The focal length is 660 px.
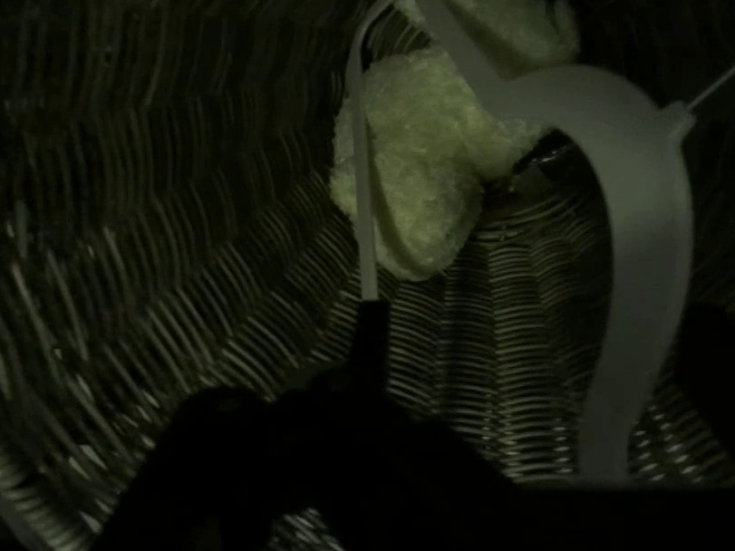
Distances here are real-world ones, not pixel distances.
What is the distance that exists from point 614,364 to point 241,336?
154 mm

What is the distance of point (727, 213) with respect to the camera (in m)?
0.283

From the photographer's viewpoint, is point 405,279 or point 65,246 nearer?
point 65,246

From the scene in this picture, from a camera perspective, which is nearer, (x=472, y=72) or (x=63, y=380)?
(x=63, y=380)

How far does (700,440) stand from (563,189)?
18.2cm

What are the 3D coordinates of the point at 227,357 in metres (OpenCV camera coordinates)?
(-0.054, 0.032, 0.263)

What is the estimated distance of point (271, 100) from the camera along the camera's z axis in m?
0.320

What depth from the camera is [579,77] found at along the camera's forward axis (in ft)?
0.637

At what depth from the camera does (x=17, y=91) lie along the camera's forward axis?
17.6cm

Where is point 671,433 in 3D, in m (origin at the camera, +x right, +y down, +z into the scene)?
(0.122, 0.064, 0.261)

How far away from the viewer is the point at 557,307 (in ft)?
1.172

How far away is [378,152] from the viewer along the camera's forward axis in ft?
1.078

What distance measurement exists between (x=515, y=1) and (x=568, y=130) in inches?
5.79

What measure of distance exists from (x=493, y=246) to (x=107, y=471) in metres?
0.271

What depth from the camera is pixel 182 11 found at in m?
0.224

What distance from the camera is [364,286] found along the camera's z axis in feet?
1.069

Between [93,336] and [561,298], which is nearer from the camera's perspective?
[93,336]

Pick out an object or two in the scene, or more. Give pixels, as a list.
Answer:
- hanger (646, 206)
